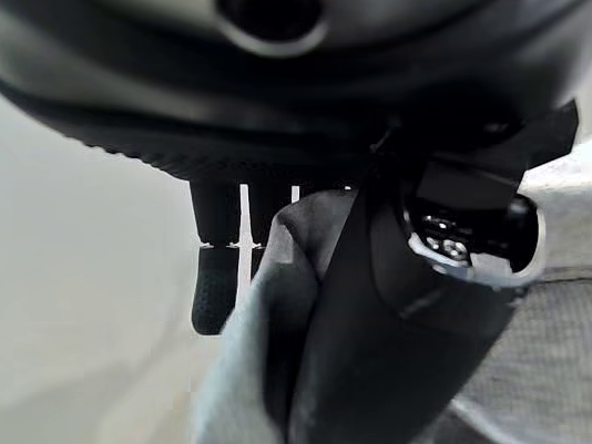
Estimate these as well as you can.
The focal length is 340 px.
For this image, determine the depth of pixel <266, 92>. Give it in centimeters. 5.6 cm
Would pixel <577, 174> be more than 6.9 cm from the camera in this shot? Yep
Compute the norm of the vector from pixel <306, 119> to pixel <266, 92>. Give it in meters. 0.010 m
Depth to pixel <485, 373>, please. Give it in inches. 3.4 in
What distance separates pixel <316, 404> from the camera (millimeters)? 81 mm
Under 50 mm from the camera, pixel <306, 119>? Nope
